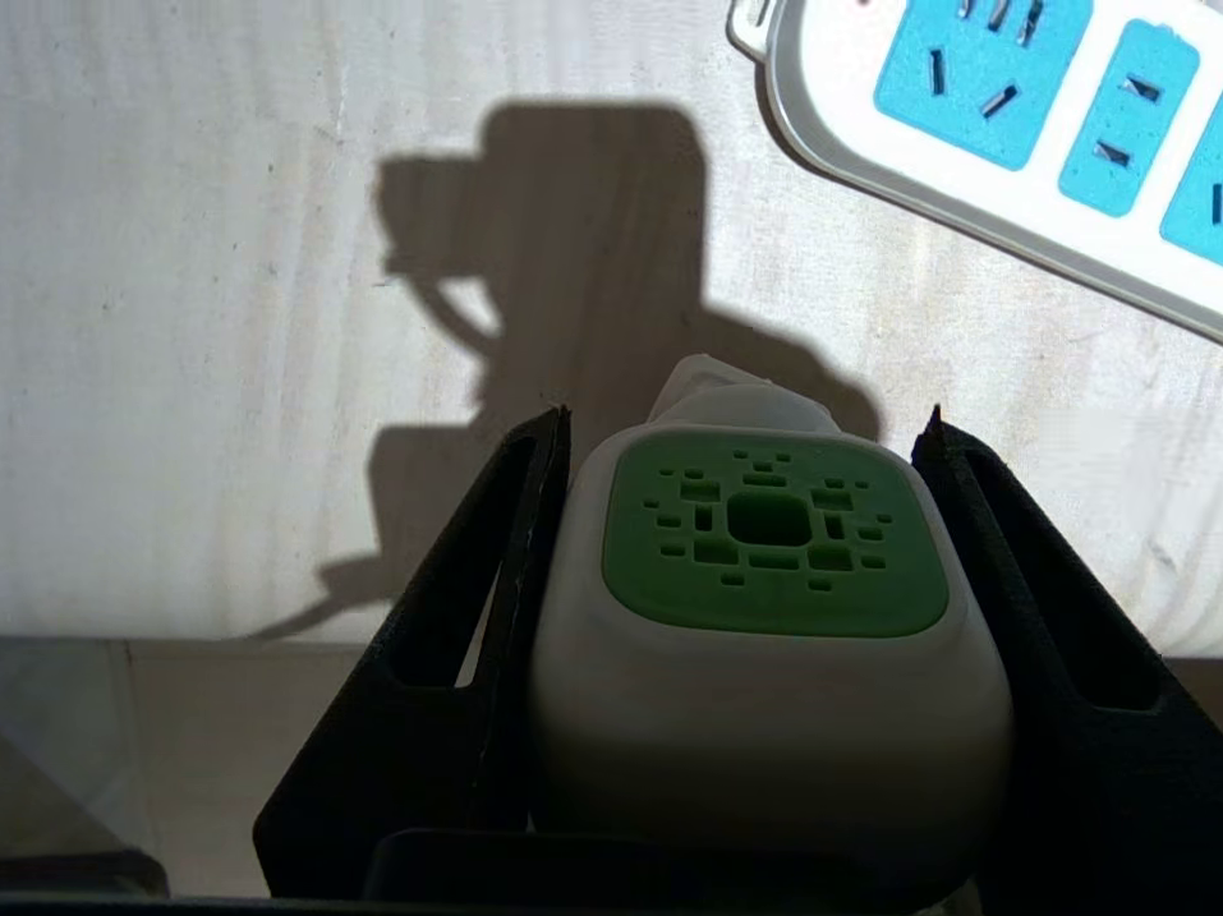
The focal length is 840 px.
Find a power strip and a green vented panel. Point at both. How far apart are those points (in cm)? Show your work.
Power strip: pixel (1131, 178), depth ≈ 16.8 cm
Green vented panel: pixel (766, 601), depth ≈ 8.0 cm
Offset in the image plane ≈ 11.0 cm
Depth offset = 16.8 - 8.0 = 8.8 cm
Distance = sqrt(offset in the image plane^2 + depth offset^2) = sqrt(11.0^2 + 8.8^2) = 14.1 cm
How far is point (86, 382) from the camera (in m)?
0.185
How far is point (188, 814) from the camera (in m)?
1.016
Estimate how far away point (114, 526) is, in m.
0.195
